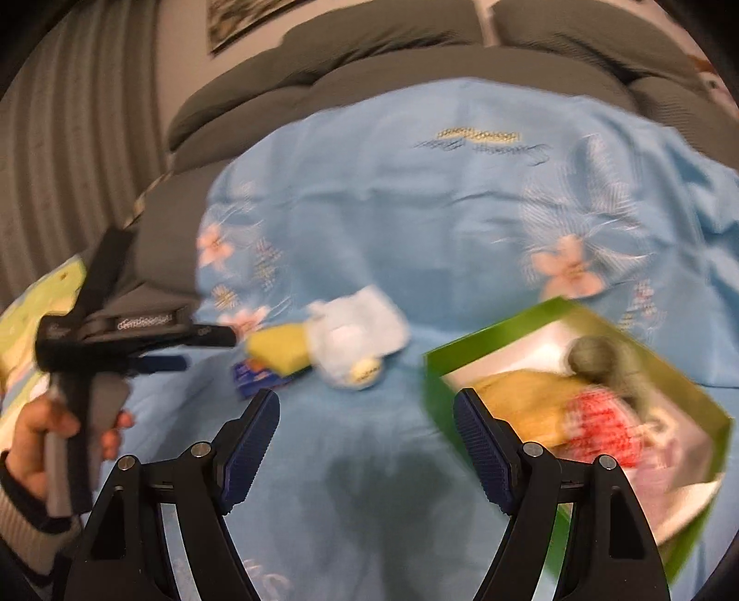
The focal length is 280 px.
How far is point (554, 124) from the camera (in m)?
0.235
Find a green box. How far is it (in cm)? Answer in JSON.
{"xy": [445, 359], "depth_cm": 23.7}
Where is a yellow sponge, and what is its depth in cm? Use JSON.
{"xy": [281, 347], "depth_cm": 30.8}
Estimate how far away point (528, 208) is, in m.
0.270
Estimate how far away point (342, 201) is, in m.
0.385
